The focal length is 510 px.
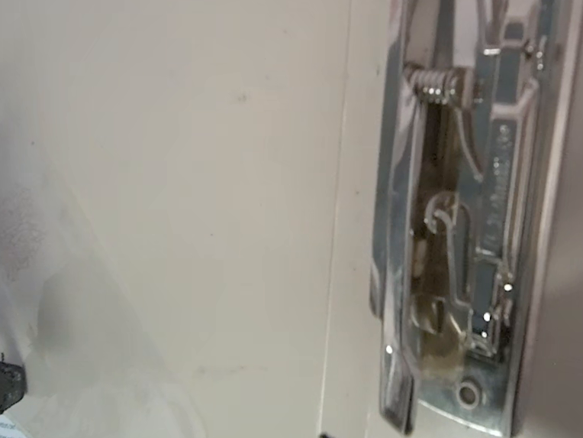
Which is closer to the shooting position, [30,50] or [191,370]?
[191,370]

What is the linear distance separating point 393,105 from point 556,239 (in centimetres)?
4.5

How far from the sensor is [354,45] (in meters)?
0.12

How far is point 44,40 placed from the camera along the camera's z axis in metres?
0.22

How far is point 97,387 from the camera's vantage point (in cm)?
22.5

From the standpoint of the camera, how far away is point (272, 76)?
0.457 feet

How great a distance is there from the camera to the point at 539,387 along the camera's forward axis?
10.1 centimetres

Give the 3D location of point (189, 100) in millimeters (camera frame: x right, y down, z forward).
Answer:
(-29, -34, 163)

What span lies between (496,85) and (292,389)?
0.317ft

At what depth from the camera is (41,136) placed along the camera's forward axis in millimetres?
231

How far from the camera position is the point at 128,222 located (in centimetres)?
19.4

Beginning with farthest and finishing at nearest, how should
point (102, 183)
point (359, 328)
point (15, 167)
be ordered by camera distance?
point (15, 167) > point (102, 183) > point (359, 328)

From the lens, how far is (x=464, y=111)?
0.337 ft

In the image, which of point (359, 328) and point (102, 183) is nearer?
point (359, 328)

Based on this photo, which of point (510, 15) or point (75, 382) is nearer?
point (510, 15)

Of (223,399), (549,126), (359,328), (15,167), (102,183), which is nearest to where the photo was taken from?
(549,126)

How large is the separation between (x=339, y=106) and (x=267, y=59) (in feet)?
0.09

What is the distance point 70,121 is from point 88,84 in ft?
0.06

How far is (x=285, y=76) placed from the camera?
13.6 centimetres

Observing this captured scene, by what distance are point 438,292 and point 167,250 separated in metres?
0.10

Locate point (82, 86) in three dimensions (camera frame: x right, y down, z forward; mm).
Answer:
(-75, -46, 205)

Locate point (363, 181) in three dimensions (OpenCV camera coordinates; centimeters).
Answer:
(1.8, -0.9, 12.4)

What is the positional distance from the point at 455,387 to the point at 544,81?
0.07 meters
